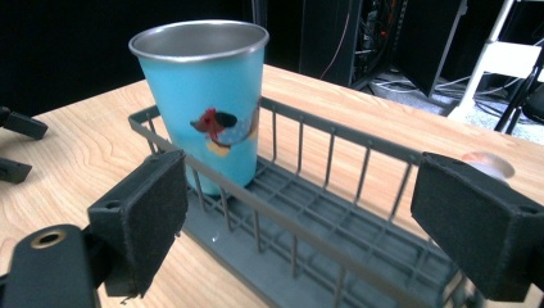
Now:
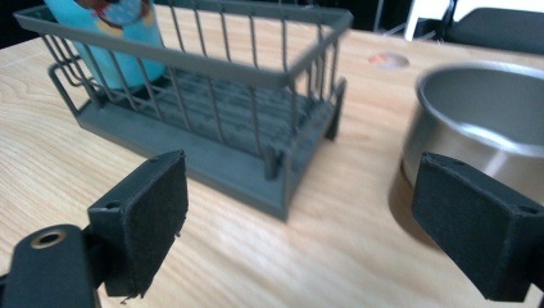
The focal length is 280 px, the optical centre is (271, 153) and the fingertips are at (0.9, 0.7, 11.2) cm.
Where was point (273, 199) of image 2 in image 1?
out of view
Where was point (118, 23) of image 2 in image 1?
[227, 143]
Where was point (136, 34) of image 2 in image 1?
[239, 150]
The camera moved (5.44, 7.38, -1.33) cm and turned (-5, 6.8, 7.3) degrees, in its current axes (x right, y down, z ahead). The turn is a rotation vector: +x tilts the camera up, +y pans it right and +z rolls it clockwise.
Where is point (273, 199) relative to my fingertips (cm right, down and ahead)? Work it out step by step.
Match in image 1: out of view, so can't triangulate
Depth ≈ 17.9 cm
Right of the camera = (x - centre x) × depth / focal length = (273 - 271) × 17.9 / 280 = 0.1 cm
Down from the camera = (y - centre y) × depth / focal length = (199 - 153) × 17.9 / 280 = 2.9 cm
Offset = (right, down, depth) - fingertips = (0.1, 2.9, 17.9) - (0.9, 0.7, 11.2) = (-0.8, 2.2, 6.7) cm
Is that point where the fingertips would close? no
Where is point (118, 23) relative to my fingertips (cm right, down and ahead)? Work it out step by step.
Match in image 1: (227, 143)
Lens distortion: small
Corrected for the turn = (227, 143) rotated by (5, -6.8, -7.3) degrees = (189, 126)
Shift in y = 126 - 23 = 103 px
Pixels from centre = 126 - 153 = -27 px
Depth = (focal length × move down - pixels from centre × move ahead) / shift = (280 × 7.38 - (-27) × (-1.33)) / 103 = (2066.4 - 35.91) / 103 = 2030.49 / 103 = 19.7 cm
Right of the camera = (x - centre x) × depth / focal length = (118 - 271) × 19.7 / 280 = -10.8 cm
Down from the camera = (y - centre y) × depth / focal length = (23 - 153) × 19.7 / 280 = -9.1 cm
Offset = (right, down, depth) - fingertips = (-10.8, -9.1, 19.7) - (0.9, 0.7, 11.2) = (-11.7, -9.8, 8.5) cm
Is that point where the fingertips would close? no
